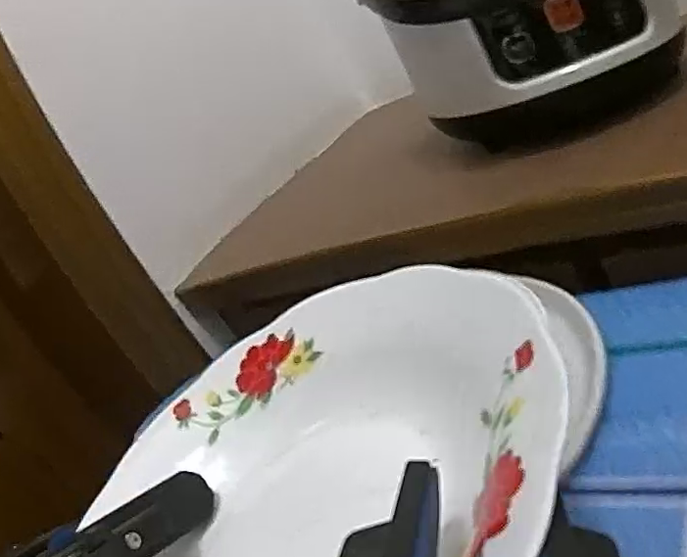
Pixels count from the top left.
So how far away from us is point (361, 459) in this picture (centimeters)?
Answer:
The depth of point (361, 459) is 17.2 cm.
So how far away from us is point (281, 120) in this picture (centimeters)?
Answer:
The depth of point (281, 120) is 68.4 cm.
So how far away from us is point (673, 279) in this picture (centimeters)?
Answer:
The depth of point (673, 279) is 29.4 cm.
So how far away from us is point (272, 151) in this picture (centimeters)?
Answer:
The depth of point (272, 151) is 66.9 cm.
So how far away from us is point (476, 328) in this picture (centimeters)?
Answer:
The depth of point (476, 328) is 15.3 cm.
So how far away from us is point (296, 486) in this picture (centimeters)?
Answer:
The depth of point (296, 486) is 18.1 cm.
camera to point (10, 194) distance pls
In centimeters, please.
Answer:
Point (10, 194) appears at a camera distance of 43.9 cm.
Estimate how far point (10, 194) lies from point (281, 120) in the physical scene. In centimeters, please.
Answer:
From point (281, 120) to point (10, 194) it is 33.6 cm.
